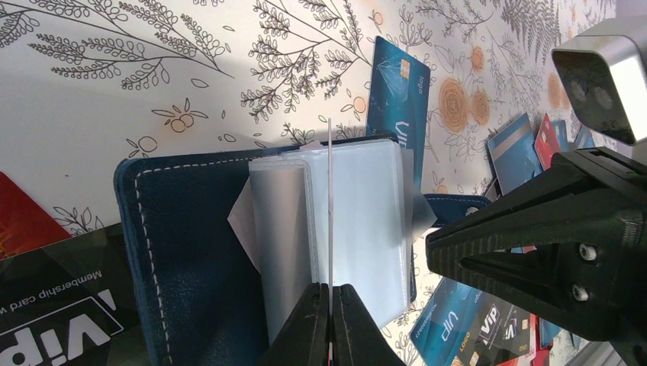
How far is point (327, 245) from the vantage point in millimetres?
137

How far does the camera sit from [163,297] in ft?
0.365

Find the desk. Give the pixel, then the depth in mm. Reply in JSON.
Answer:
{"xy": [114, 99], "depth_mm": 110}

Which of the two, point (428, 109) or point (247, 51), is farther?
point (428, 109)

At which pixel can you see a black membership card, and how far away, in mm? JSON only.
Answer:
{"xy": [53, 313], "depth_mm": 97}

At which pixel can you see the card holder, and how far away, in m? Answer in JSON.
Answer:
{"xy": [183, 252], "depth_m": 0.117}

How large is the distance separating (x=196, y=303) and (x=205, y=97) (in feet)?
0.255

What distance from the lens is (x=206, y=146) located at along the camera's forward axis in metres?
0.129

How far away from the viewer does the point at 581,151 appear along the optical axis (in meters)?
0.173

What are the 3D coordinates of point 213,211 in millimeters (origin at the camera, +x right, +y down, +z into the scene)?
(-42, 11, 125)

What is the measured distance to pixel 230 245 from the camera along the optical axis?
12.9cm

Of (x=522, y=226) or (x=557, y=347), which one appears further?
(x=557, y=347)

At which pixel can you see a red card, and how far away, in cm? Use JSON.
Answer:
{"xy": [19, 221], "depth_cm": 9.5}

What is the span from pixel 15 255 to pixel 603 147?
25.4cm

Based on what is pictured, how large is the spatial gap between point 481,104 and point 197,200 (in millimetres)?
235

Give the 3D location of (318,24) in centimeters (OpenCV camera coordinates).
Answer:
(-0.3, -7.9, 16.4)

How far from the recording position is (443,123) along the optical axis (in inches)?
9.09

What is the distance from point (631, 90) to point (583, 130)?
1.280 feet

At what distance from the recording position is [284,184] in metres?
0.129

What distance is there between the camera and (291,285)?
13.3cm

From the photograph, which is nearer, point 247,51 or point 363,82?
point 247,51
